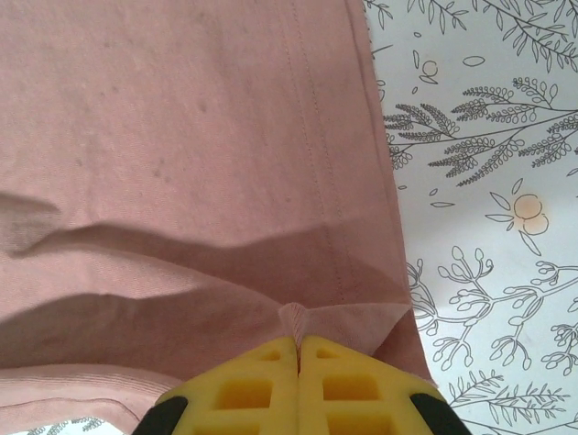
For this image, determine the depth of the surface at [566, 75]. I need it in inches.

Approximately 5.3 in

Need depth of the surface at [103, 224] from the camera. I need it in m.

Approximately 0.156 m

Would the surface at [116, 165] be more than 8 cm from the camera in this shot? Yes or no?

Yes

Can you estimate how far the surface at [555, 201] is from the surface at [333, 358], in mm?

Approximately 120 mm

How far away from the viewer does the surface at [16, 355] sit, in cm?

Approximately 16.3 cm

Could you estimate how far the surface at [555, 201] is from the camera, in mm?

Approximately 139 mm

